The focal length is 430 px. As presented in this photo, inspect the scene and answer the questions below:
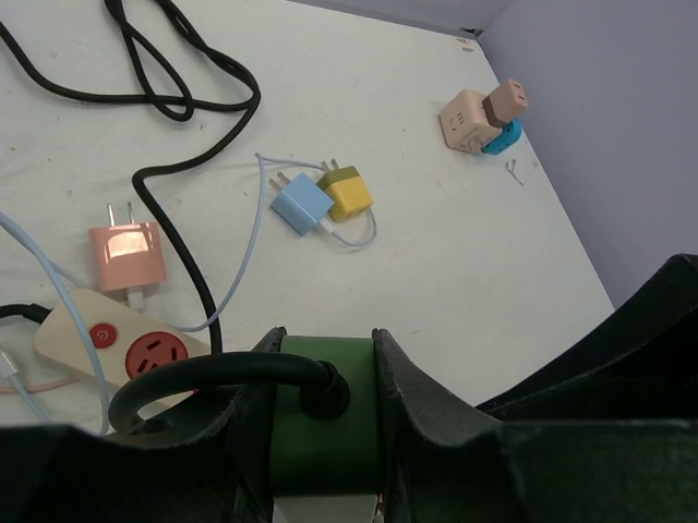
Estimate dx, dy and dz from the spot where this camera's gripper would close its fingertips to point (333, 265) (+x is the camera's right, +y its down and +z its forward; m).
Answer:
(-0.013, -0.024, 0.253)

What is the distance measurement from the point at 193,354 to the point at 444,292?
0.278m

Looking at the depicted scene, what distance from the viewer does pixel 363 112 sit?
0.507 m

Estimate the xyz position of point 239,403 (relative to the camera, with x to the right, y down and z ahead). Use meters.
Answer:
(-0.023, 0.028, 0.084)

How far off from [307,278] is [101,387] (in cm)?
18.1

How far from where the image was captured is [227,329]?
1.069 ft

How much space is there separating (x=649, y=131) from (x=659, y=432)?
0.749 meters

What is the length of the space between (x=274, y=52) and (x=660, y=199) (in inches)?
23.00

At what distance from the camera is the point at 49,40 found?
337 mm

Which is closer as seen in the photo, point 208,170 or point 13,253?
point 13,253

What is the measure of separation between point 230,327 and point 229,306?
1.7 centimetres

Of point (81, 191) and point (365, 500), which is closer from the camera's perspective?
point (365, 500)

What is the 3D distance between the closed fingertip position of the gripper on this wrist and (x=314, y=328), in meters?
0.221

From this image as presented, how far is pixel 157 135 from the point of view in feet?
1.166

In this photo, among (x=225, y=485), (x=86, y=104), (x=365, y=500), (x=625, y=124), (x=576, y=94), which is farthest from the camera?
(x=576, y=94)

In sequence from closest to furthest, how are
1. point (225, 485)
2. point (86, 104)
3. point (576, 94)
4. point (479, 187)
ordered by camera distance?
point (225, 485) → point (86, 104) → point (479, 187) → point (576, 94)

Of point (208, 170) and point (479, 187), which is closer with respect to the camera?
point (208, 170)

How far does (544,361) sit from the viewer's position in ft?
1.683

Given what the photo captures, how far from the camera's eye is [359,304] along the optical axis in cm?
40.0

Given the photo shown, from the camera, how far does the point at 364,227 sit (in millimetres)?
439

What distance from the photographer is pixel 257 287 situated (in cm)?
35.2

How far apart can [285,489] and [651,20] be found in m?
0.776

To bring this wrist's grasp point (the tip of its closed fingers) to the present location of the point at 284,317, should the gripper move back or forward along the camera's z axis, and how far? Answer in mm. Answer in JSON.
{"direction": "forward", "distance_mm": 207}

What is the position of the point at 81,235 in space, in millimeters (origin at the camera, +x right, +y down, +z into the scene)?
(-193, -21, 296)

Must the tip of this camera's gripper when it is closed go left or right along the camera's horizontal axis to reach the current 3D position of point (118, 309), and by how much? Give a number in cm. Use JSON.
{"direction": "left", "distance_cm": 14.0}

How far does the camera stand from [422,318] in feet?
1.427

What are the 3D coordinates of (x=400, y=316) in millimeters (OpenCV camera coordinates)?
(44, 51, 421)
